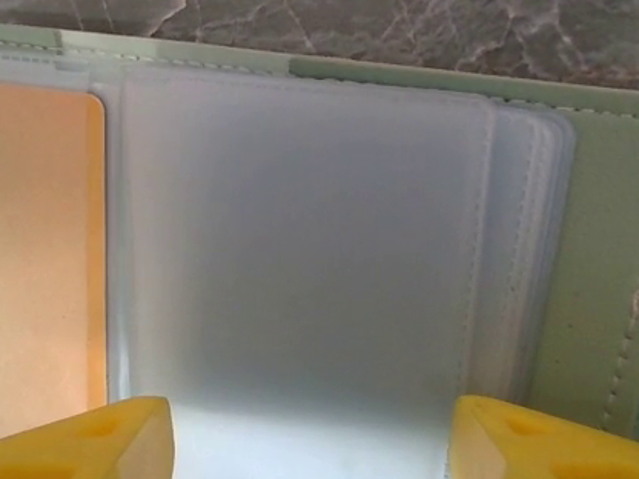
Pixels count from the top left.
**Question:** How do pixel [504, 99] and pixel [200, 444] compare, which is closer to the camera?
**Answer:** Pixel [504, 99]

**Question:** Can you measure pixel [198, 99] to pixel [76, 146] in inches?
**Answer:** Roughly 1.0 in

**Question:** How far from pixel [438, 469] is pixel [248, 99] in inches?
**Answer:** Roughly 2.6 in

